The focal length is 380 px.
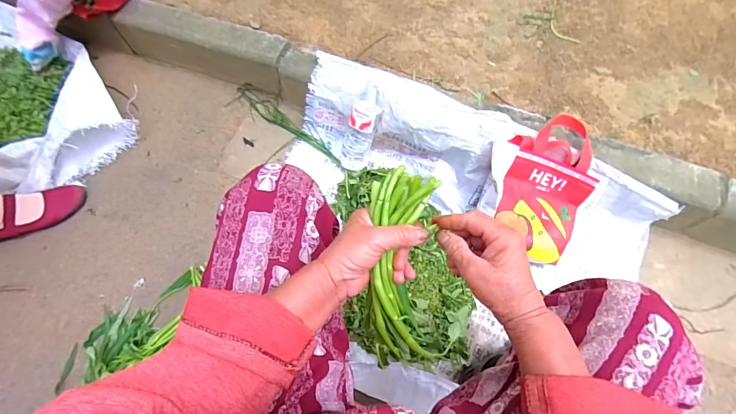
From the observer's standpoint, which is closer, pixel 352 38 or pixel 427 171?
pixel 427 171

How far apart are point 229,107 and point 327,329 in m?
0.733

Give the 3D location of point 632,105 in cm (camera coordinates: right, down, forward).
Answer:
(64.6, -24.8, 92.1)

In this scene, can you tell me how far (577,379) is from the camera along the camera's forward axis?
11.93 inches

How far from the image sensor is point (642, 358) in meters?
0.343

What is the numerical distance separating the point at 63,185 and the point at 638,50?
1450 mm

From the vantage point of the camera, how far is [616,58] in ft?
3.220

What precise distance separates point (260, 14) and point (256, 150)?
0.380 m

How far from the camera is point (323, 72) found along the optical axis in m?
0.859

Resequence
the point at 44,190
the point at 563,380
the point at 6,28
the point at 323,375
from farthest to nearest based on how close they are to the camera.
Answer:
1. the point at 6,28
2. the point at 44,190
3. the point at 323,375
4. the point at 563,380

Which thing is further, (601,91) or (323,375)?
(601,91)

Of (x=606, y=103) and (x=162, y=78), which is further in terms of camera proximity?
(x=162, y=78)

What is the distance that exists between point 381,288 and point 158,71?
3.179ft

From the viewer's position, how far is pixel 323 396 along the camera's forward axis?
1.276 feet

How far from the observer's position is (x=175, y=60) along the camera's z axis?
39.67 inches

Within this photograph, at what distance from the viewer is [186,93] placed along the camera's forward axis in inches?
39.24

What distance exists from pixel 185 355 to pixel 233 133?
28.76 inches

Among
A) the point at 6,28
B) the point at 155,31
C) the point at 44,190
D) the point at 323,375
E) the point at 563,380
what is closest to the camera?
the point at 563,380

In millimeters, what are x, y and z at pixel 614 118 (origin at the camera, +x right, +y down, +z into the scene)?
(589, -211, 904)

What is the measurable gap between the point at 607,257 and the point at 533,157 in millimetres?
285

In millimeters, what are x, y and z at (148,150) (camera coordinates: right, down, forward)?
(-529, -136, 909)

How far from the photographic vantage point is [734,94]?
3.098ft

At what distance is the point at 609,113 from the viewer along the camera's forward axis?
0.911 meters
